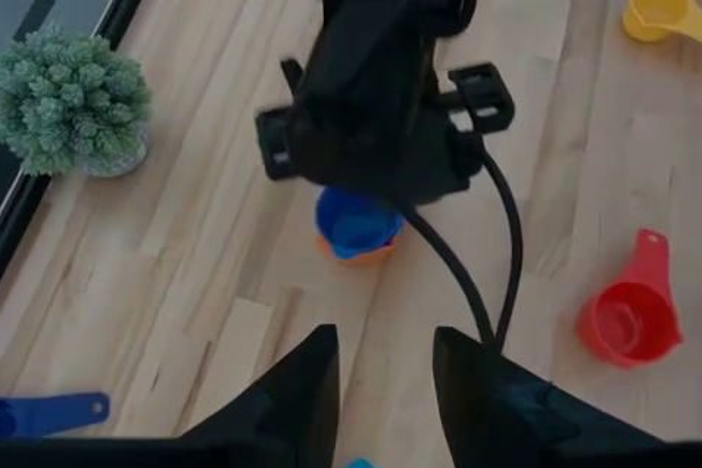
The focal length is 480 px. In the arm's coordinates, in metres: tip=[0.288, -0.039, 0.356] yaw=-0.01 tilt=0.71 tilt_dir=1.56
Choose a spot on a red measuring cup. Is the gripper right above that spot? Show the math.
Red measuring cup: pixel (627, 321)
Where the gripper would land: (362, 426)
Offset right in the image ≈ 0.259 m
Offset up in the image ≈ 0.096 m
Image right, in the arm's axes = (cos(yaw), sin(yaw)) = (cos(-0.01), sin(-0.01)) = (1.000, -0.010)
Image up, in the arm's axes = (-sin(yaw), cos(yaw)) = (0.010, 1.000)
Move = offset right × image right + offset up × image up = 0.259 × (1.000, -0.010) + 0.096 × (0.010, 1.000) = (0.260, 0.093) m
New position = tip + move = (0.288, -0.039) + (0.260, 0.093) = (0.548, 0.054) m
Length of the move = √(0.260² + 0.093²) = 0.276 m
Lined up (within 0.02 m)? 0.276 ≥ 0.02, so no
